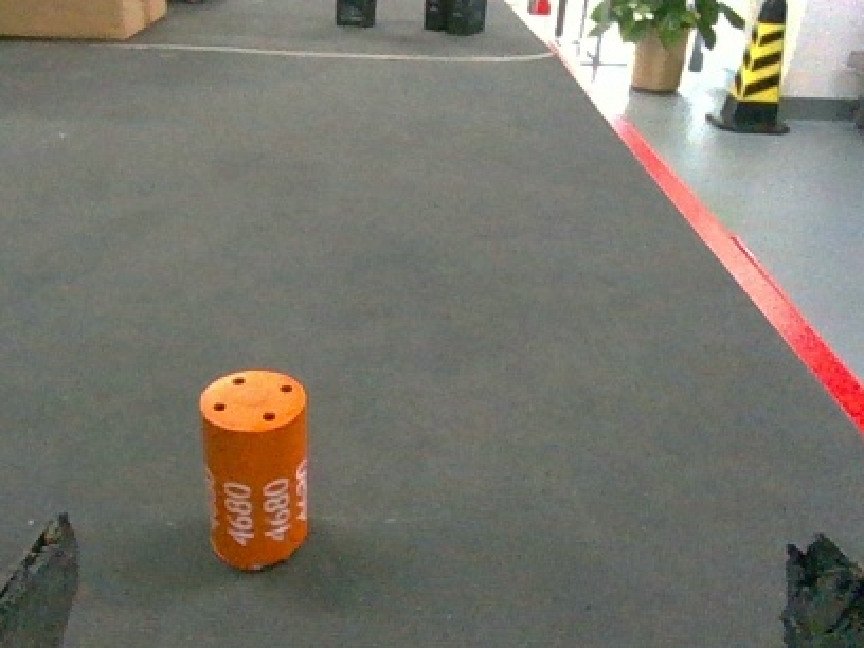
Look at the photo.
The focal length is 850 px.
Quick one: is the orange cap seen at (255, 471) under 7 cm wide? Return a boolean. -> true
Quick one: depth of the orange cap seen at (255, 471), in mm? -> Close to 352 mm.
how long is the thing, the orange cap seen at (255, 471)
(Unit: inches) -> About 3.5 in, I think.
